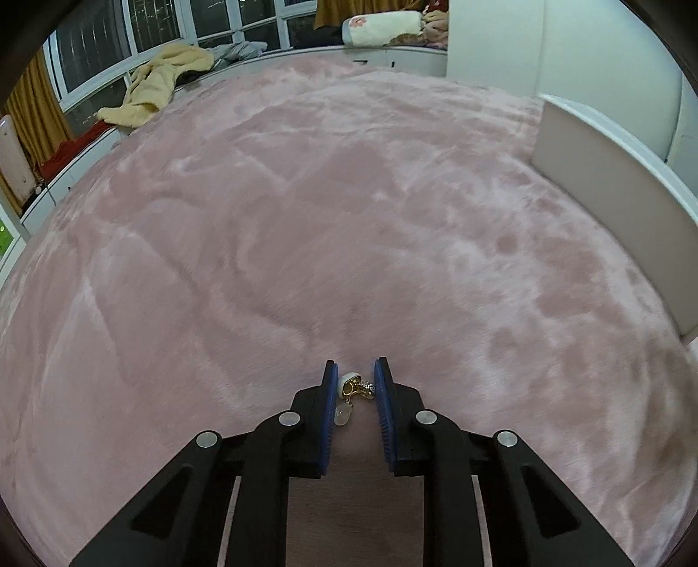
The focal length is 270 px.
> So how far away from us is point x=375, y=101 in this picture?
31.7cm
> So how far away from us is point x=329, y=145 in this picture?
23.6cm
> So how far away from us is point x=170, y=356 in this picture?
13.1cm
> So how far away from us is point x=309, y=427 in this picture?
7.6cm
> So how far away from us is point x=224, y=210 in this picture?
18.7cm
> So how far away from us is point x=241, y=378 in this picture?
12.7cm
